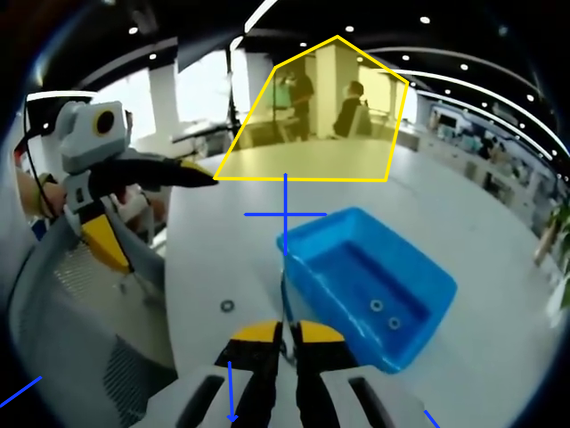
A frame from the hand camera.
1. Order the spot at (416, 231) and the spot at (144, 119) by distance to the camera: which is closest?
spot at (416, 231)
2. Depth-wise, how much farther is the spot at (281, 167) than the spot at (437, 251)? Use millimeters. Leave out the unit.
286
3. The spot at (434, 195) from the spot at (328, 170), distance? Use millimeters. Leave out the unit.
318
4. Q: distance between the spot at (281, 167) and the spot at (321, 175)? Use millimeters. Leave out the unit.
123
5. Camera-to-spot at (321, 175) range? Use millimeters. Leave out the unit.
475
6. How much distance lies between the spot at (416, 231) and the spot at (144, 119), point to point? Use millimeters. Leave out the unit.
4582
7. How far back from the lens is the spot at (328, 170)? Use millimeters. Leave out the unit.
501
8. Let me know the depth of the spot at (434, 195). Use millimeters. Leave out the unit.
405
